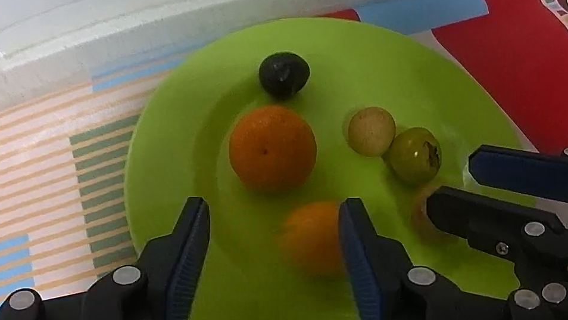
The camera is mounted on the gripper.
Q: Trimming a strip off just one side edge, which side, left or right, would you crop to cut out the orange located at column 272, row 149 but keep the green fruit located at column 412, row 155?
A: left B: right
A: A: left
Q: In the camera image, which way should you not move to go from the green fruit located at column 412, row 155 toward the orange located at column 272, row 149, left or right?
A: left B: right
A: B: right
